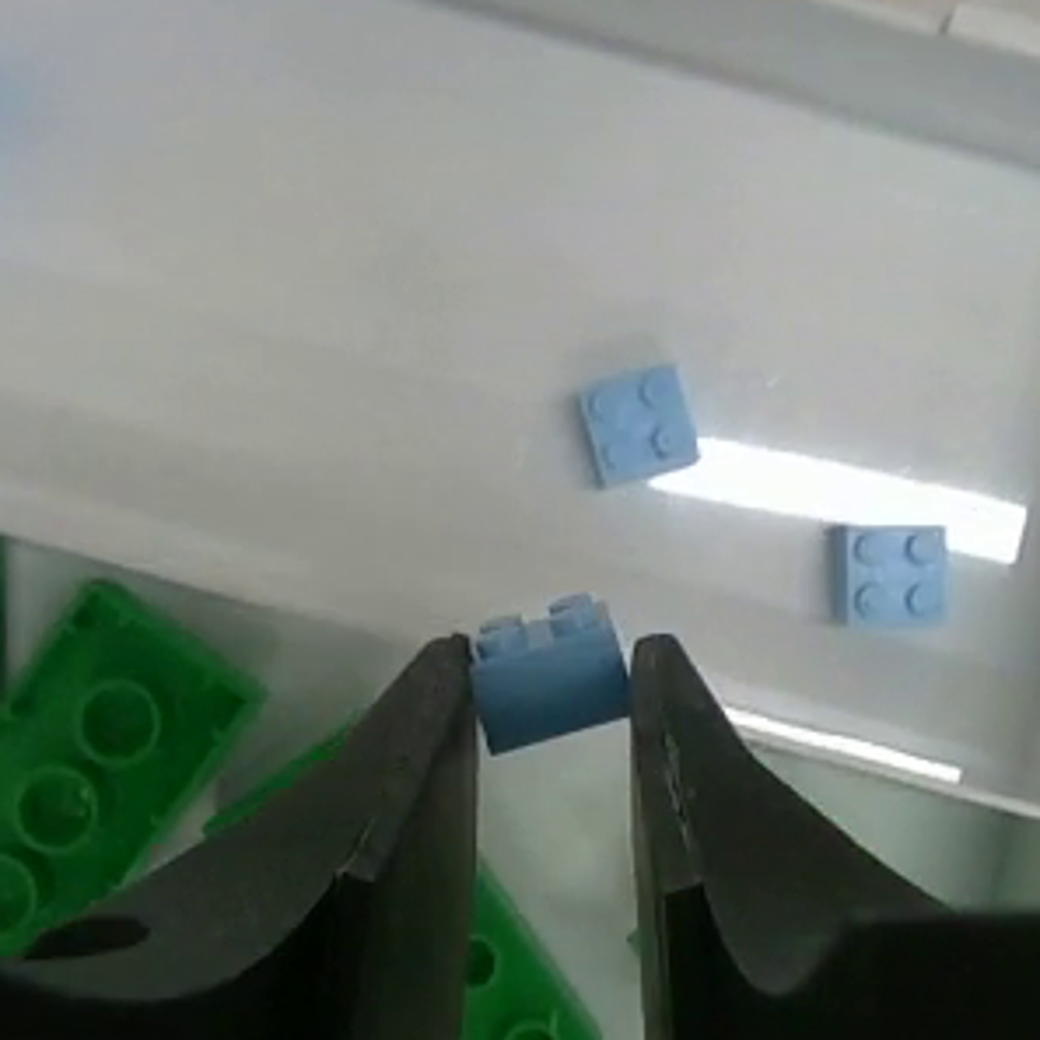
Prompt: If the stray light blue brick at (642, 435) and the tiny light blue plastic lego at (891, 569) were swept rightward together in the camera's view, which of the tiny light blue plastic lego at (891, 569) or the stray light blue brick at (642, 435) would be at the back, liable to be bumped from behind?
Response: The stray light blue brick

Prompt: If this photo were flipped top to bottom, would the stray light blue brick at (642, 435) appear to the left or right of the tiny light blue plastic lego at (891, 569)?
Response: Left

